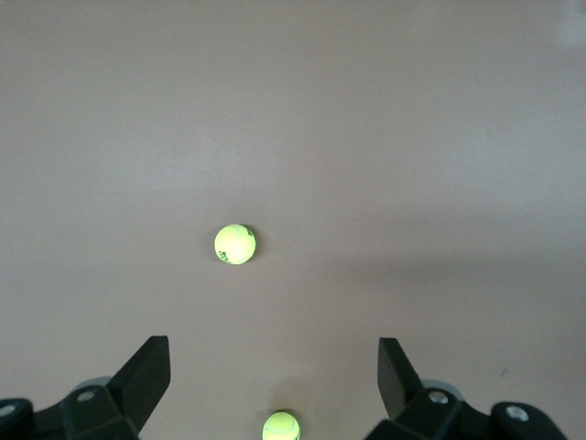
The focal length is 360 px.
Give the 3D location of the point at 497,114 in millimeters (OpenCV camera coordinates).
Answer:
(346, -188, 604)

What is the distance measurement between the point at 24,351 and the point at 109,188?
1.174 ft

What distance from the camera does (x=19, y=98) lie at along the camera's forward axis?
62.1cm

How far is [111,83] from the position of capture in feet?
2.016

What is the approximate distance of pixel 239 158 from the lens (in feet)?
2.042

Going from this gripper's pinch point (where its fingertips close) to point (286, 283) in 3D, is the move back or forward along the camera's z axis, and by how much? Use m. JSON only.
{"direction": "forward", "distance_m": 0.480}

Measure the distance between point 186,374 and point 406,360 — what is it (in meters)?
0.638

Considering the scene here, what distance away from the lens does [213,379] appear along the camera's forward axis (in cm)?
66.8

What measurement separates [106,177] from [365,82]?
48.5cm

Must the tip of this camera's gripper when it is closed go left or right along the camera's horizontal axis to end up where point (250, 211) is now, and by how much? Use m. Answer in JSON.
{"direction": "left", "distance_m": 0.070}

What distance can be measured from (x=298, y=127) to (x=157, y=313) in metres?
0.424

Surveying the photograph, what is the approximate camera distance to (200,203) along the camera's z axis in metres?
0.633

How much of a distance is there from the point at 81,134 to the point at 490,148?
717mm

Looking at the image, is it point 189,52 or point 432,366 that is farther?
point 432,366

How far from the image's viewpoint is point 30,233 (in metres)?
0.645

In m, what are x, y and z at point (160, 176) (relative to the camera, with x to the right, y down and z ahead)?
(-0.240, -0.084, 0.629)

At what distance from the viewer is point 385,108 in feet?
1.993

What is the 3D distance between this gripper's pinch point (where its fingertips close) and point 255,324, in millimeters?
509

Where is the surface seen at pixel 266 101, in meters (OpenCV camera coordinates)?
(-0.050, -0.211, 0.611)

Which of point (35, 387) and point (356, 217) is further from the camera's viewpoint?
point (35, 387)

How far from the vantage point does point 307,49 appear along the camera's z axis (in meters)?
0.601

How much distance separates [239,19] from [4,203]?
536mm

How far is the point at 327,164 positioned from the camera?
2.033 feet

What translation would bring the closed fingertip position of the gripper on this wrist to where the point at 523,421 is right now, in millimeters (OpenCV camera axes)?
(73, -8, -67)
